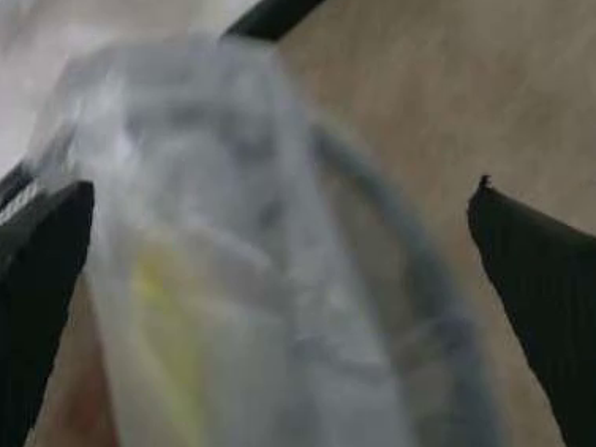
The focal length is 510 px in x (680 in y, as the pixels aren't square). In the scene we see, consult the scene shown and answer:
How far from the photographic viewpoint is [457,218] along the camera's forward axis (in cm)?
47.8

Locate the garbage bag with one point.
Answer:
(239, 376)

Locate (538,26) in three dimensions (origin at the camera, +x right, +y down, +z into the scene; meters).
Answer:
(0.241, -0.150, 0.543)

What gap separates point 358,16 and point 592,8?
0.229 meters

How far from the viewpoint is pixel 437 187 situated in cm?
48.8

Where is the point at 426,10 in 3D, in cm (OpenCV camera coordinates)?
(13.5, -17.0, 55.8)

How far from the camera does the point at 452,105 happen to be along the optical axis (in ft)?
1.695

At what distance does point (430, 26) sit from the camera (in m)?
0.552

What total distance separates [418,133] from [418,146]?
0.037 ft

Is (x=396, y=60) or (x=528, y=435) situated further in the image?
(x=396, y=60)

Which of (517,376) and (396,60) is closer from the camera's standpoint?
(517,376)

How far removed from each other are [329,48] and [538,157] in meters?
0.214

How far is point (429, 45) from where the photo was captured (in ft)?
1.783

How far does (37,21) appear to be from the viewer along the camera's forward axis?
0.347m

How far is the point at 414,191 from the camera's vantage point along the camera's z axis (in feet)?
1.604

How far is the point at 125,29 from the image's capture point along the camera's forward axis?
16.15 inches

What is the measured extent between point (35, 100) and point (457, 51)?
1.328ft
